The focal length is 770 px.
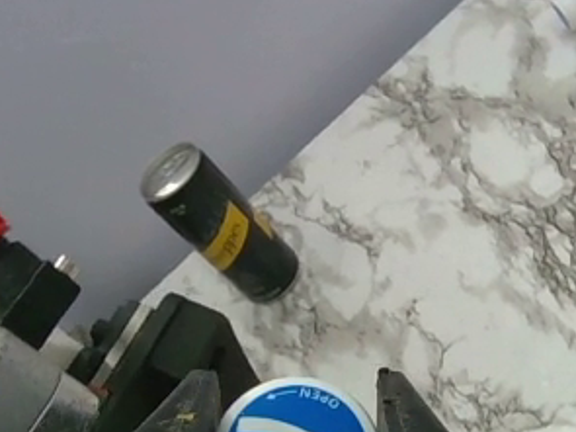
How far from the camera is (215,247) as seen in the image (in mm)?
588

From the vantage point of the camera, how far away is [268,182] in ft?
2.475

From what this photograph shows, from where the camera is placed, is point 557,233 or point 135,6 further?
point 135,6

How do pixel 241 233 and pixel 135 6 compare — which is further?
pixel 135 6

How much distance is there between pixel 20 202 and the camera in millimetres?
697

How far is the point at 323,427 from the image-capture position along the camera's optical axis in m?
0.127

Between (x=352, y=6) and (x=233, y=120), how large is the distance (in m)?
0.157

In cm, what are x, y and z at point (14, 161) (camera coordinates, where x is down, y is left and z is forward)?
(-4.6, 23.5, 68.0)

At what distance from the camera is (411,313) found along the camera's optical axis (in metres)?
0.554

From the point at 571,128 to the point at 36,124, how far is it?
439 millimetres

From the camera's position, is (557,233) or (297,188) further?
(297,188)

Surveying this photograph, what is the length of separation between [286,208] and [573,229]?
27.8 cm

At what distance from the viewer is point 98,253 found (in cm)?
74.9

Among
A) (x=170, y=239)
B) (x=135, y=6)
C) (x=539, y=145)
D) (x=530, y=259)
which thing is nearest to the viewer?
(x=530, y=259)

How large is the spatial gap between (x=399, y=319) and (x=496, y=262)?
81mm

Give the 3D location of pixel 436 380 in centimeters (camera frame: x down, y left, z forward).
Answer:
(11.1, -10.0, 50.6)

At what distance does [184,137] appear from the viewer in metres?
0.737

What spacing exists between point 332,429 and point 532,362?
14.96 inches

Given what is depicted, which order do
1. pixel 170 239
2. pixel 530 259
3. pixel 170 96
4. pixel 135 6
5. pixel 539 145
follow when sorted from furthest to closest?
pixel 170 239, pixel 170 96, pixel 135 6, pixel 539 145, pixel 530 259

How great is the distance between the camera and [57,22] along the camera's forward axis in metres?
0.649

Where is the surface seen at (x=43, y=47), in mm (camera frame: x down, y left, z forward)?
(-135, 199, 652)

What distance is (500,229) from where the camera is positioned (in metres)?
0.555

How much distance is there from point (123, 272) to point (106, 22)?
24.1cm
